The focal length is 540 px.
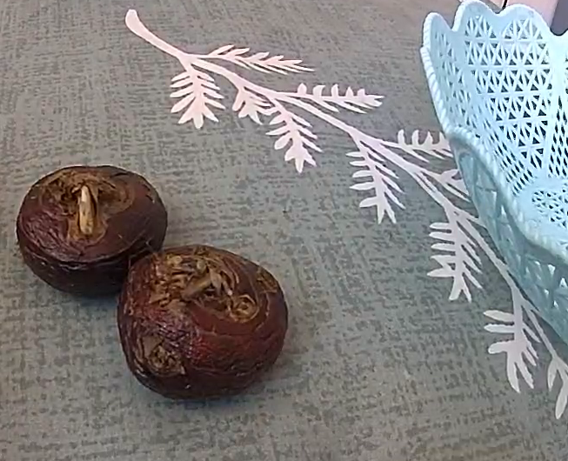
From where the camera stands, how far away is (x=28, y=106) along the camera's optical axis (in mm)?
187

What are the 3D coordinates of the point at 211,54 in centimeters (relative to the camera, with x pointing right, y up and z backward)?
(-2.8, 8.0, -23.4)

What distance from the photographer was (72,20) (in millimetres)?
243

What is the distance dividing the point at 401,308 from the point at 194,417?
0.069 meters

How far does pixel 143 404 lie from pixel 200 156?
0.094 meters

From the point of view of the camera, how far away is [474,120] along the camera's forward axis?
197 millimetres

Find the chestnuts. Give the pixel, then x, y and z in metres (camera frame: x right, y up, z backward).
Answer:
(150, 278), at (-0.029, -0.011, -0.115)

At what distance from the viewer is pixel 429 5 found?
1.194 feet

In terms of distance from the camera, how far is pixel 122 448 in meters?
0.104

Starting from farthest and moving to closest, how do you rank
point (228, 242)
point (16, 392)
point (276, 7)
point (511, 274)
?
1. point (276, 7)
2. point (511, 274)
3. point (228, 242)
4. point (16, 392)

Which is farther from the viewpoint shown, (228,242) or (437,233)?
(437,233)

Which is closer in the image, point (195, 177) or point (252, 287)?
point (252, 287)

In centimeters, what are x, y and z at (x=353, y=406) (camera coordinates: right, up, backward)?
(1.8, -4.1, -12.5)

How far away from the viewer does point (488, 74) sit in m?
0.209

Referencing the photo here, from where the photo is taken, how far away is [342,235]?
16.7 cm

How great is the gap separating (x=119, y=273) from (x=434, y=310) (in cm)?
9.1

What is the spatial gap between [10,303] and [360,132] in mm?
148

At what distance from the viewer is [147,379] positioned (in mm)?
108
